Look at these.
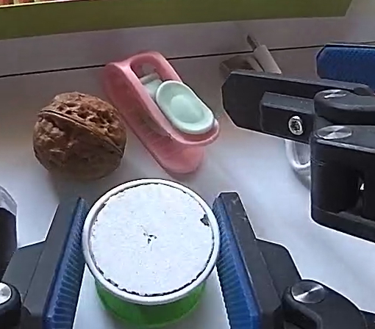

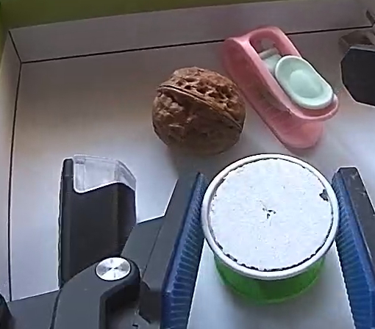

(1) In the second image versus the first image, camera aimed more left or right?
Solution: left
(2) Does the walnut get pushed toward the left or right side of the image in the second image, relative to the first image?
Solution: right
